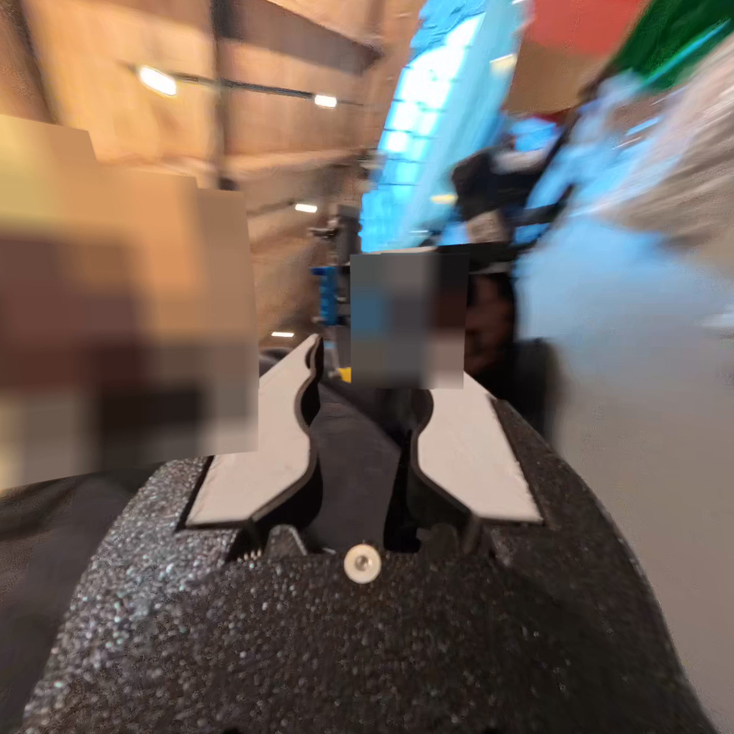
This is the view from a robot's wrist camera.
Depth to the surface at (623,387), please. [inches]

7.8 in.

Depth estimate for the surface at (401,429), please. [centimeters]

42.1 cm.

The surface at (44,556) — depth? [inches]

9.2 in.

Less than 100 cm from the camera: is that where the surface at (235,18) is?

Nope.

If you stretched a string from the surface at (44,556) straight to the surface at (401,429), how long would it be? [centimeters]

35.2 cm.

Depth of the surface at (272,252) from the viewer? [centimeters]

449.4 cm.

